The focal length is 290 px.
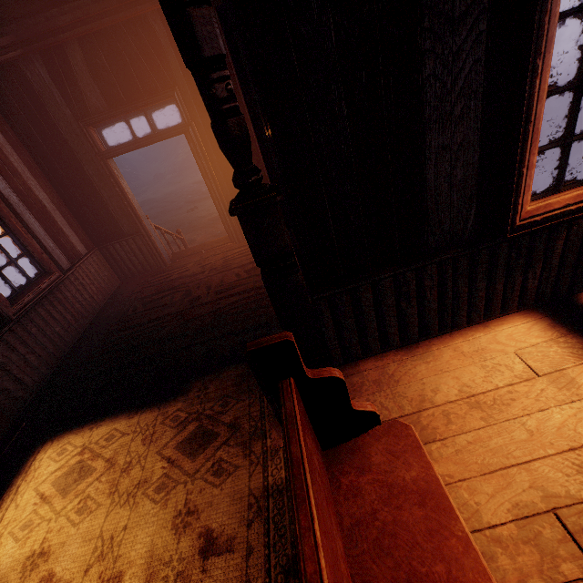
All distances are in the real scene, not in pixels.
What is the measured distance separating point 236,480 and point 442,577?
1425 millimetres

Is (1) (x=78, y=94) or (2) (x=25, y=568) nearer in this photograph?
(2) (x=25, y=568)

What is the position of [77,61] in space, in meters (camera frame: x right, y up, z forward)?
(-3.24, 3.49, 4.42)

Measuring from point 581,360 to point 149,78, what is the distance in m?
6.38

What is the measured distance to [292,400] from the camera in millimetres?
1237

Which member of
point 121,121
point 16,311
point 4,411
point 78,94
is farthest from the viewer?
point 121,121

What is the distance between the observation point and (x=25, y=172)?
15.6ft

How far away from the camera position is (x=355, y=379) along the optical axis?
8.46ft

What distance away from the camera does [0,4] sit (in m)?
3.99

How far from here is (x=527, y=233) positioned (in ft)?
7.42

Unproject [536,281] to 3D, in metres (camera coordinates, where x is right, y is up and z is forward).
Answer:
(2.12, 0.09, 2.52)

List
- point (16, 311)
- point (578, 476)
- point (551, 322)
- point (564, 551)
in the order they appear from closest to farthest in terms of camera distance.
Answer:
point (564, 551), point (578, 476), point (551, 322), point (16, 311)

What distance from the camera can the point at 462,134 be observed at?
186cm

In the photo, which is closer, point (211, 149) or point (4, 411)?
point (4, 411)

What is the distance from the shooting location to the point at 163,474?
2.31 metres

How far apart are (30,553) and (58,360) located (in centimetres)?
276

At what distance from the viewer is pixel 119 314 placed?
4938mm

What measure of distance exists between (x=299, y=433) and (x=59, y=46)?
6289 millimetres

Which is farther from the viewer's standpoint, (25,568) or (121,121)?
(121,121)

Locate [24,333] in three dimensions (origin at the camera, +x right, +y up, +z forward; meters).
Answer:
(-3.54, -0.56, 3.86)

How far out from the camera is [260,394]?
2.71 metres

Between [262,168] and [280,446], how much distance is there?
191 inches

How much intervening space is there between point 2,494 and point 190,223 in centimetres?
1109
